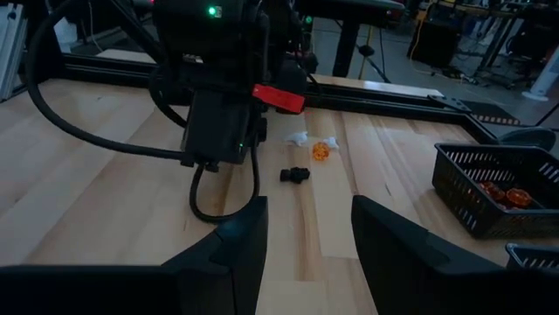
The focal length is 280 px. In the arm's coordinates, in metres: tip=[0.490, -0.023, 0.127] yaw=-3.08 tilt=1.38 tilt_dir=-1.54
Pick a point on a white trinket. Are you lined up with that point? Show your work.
White trinket: pixel (297, 138)
Where the gripper would land if lowered vertically: below the picture
Offset right in the picture ~ 0.027 m
Offset up in the picture ~ 0.277 m
Picture right, in the arm's axes = (cos(yaw), sin(yaw)) = (cos(-3.08), sin(-3.08)) = (-0.998, -0.062)
Picture up, in the arm's axes = (-sin(yaw), cos(yaw)) = (0.062, -0.998)
Move = offset right * picture right + offset up * picture up = 0.027 * (-0.998, -0.062) + 0.277 * (0.062, -0.998) = (-0.010, -0.278) m
Goal = tip + move = (0.490, -0.023) + (-0.010, -0.278) = (0.480, -0.301) m
Distance to move = sqrt((-0.010)**2 + (-0.278)**2) = 0.278 m
Lined up (within 0.02 m)? 0.278 >= 0.02, so no
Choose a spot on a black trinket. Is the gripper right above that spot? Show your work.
Black trinket: pixel (293, 175)
Where the gripper would land if lowered vertically: below the picture
Offset right in the picture ~ 0.018 m
Offset up in the picture ~ 0.181 m
Picture right, in the arm's axes = (cos(yaw), sin(yaw)) = (cos(-3.08), sin(-3.08)) = (-0.998, -0.062)
Picture up, in the arm's axes = (-sin(yaw), cos(yaw)) = (0.062, -0.998)
Move = offset right * picture right + offset up * picture up = 0.018 * (-0.998, -0.062) + 0.181 * (0.062, -0.998) = (-0.007, -0.182) m
Goal = tip + move = (0.490, -0.023) + (-0.007, -0.182) = (0.483, -0.205) m
Distance to move = sqrt((-0.007)**2 + (-0.182)**2) = 0.182 m
Lined up (within 0.02 m)? 0.182 >= 0.02, so no
